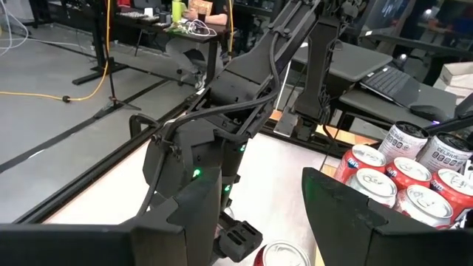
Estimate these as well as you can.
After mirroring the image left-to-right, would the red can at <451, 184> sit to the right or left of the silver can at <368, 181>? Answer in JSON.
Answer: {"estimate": "left"}
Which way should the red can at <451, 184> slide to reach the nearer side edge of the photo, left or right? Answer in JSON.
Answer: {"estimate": "right"}
